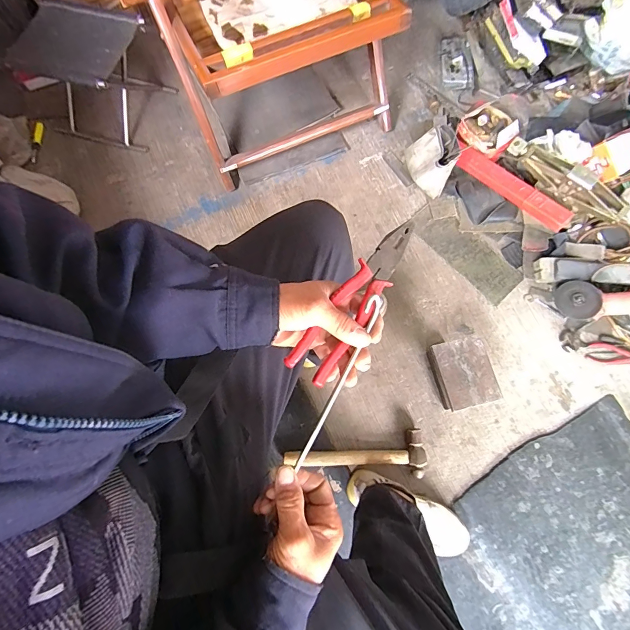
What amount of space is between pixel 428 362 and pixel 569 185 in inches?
20.03

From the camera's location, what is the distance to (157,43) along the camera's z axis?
41.04 inches

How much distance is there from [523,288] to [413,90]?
0.613 m

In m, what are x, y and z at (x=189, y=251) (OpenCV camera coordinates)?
(-0.116, -0.059, 0.346)

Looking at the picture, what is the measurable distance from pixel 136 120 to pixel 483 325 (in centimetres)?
107.7

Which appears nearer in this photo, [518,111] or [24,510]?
[24,510]

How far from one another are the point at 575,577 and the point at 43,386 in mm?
981

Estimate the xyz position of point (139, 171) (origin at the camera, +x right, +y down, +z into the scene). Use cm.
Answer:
(-46.4, -38.1, 99.2)

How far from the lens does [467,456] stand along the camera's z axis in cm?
83.4

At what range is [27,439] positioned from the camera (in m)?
0.150

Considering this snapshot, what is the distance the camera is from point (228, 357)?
40.1cm

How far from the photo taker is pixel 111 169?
3.258ft

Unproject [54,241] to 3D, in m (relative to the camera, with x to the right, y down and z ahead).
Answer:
(-0.194, -0.055, 0.279)

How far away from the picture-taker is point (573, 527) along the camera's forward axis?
0.764 meters

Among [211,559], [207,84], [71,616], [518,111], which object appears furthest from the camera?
[518,111]

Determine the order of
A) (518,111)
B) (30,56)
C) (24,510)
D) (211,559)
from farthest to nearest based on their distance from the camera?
(518,111)
(30,56)
(211,559)
(24,510)

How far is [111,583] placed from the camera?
221 mm

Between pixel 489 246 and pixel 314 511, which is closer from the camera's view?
pixel 314 511

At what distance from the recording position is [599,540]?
0.751 metres

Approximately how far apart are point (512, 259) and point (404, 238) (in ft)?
2.163

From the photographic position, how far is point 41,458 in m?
0.158

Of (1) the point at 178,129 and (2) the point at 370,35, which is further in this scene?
(1) the point at 178,129

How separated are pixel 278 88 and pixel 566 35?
2.359 ft
